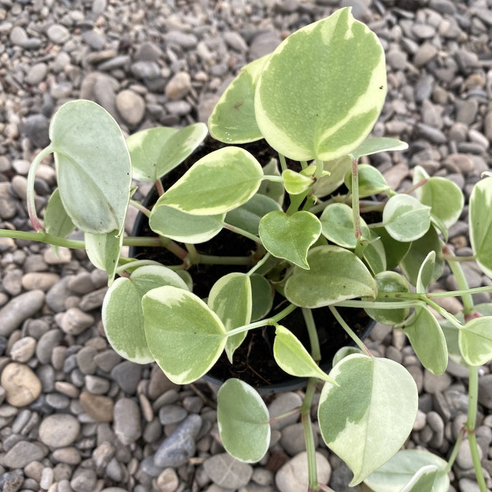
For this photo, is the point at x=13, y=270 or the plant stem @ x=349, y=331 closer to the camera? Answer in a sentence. Checking the point at x=13, y=270 against the plant stem @ x=349, y=331, the one with less depth is the plant stem @ x=349, y=331.
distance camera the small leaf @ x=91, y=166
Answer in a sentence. The estimated depth of the small leaf @ x=91, y=166 from the camera is 31 centimeters.
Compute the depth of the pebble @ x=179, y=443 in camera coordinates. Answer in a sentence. The distance between the lens and the pebble @ x=179, y=443 is 44 centimeters.
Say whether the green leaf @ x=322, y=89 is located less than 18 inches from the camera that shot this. yes
